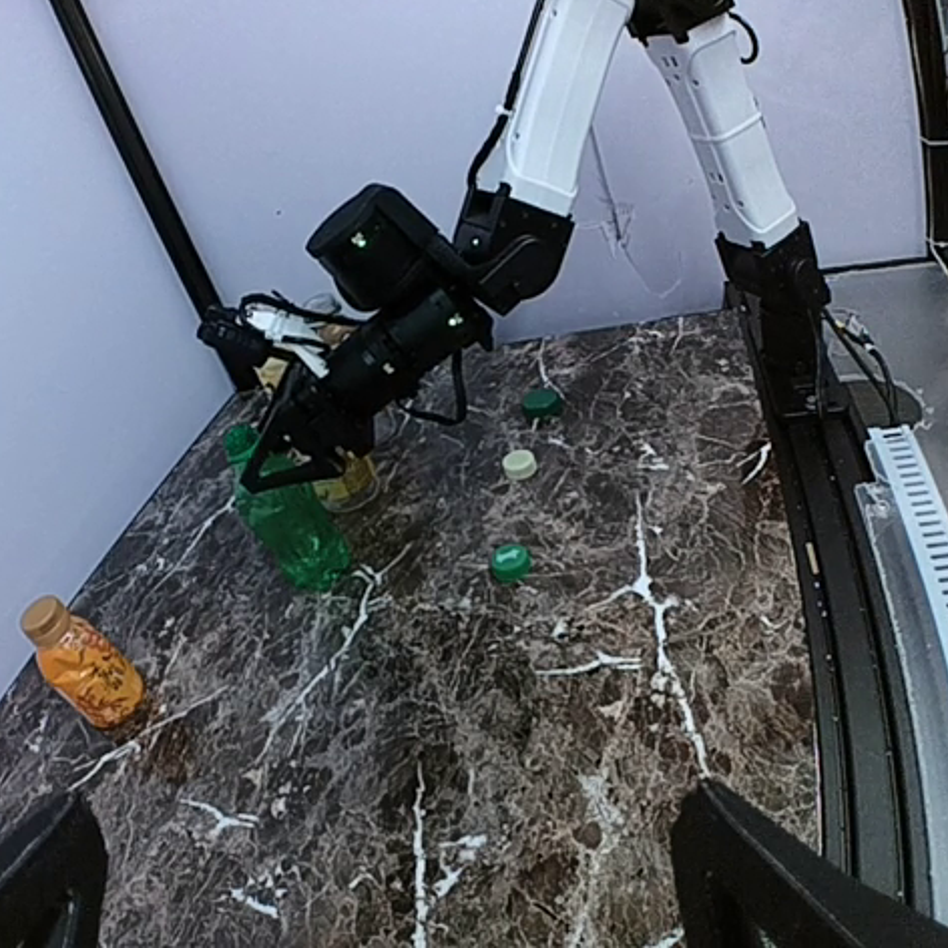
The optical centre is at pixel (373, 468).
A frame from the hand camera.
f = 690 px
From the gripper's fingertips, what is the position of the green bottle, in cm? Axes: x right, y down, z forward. (-7.2, -1.6, 44.1)
